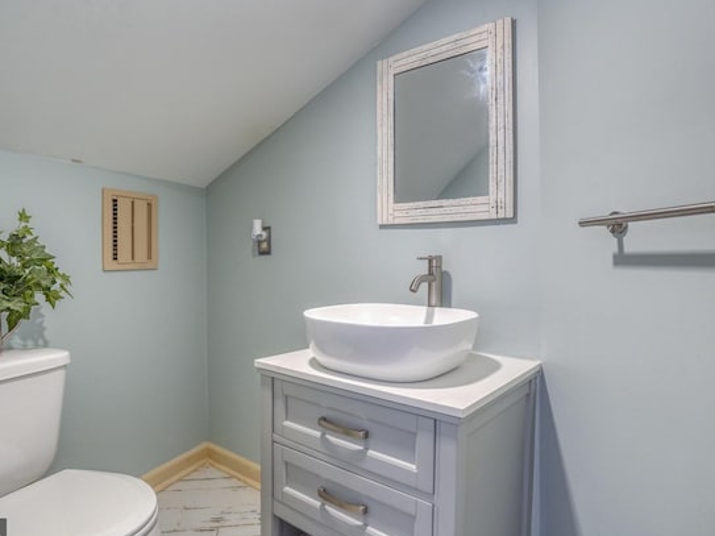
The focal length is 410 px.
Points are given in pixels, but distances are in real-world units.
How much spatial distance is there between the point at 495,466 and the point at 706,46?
3.33ft

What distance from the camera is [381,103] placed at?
1482 millimetres

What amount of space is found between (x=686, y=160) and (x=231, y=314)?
179cm

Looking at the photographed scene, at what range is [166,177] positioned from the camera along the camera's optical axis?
6.11ft

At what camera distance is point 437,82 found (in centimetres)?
138

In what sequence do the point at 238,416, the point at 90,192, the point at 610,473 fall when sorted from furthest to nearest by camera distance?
the point at 238,416, the point at 90,192, the point at 610,473

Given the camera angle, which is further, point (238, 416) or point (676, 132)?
point (238, 416)

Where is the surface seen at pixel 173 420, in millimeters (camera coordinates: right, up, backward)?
(-904, -746, -1956)

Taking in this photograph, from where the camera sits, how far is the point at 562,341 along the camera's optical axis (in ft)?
3.76

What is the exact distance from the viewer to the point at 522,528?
1.19m

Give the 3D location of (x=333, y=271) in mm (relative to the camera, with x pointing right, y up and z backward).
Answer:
(-99, -16, -1649)

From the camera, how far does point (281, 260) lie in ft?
5.93

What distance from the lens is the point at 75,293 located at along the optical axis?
1.56 meters

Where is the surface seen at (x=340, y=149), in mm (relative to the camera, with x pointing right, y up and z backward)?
(-71, 469, -1613)

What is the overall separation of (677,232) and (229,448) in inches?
78.8

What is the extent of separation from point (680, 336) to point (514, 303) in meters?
0.41

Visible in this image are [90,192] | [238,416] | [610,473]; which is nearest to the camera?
[610,473]

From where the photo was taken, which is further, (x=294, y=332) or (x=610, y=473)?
(x=294, y=332)

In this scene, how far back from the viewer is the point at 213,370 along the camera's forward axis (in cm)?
209

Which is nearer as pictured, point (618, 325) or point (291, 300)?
point (618, 325)

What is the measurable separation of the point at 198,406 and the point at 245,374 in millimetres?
378

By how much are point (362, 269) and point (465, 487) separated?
0.86 m

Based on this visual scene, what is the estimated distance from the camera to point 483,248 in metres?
1.30
